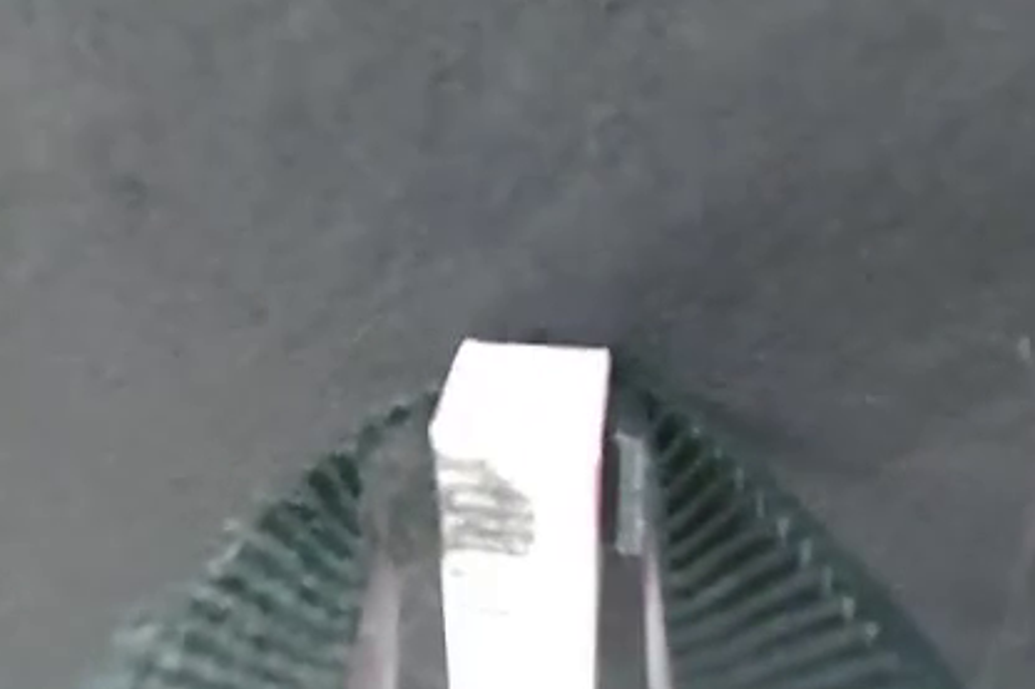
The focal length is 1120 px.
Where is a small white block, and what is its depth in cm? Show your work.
Pixel: (521, 560)
Edge pixels: (442, 574), (598, 581)
Span in the image = √((598 - 442)² + (581 - 574)²) = 156 px
Real span ≈ 1.8 cm
Depth = focal length × real span / span in the image = 1120 × 1.8 / 156 = 12.9 cm
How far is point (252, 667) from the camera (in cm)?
8.9
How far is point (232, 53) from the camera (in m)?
0.110
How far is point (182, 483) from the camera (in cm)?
14.5
